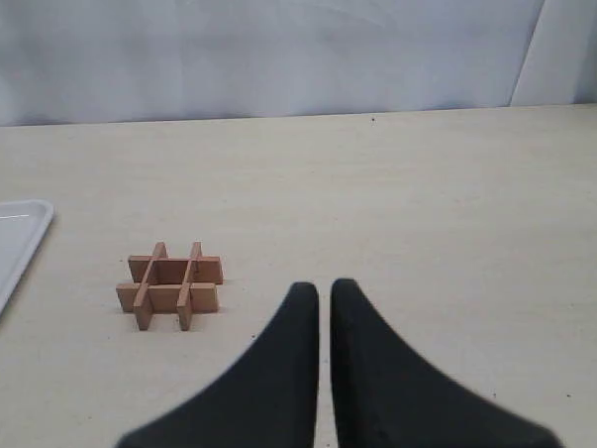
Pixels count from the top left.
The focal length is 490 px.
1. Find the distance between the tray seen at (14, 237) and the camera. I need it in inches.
18.7 inches
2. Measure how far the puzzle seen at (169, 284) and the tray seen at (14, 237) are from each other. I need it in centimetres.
18.0 centimetres
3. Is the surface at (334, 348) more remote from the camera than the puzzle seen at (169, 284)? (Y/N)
N
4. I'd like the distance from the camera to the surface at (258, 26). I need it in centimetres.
61.8 centimetres
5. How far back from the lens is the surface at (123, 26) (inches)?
24.3 inches
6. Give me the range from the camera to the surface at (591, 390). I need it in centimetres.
32.4 centimetres
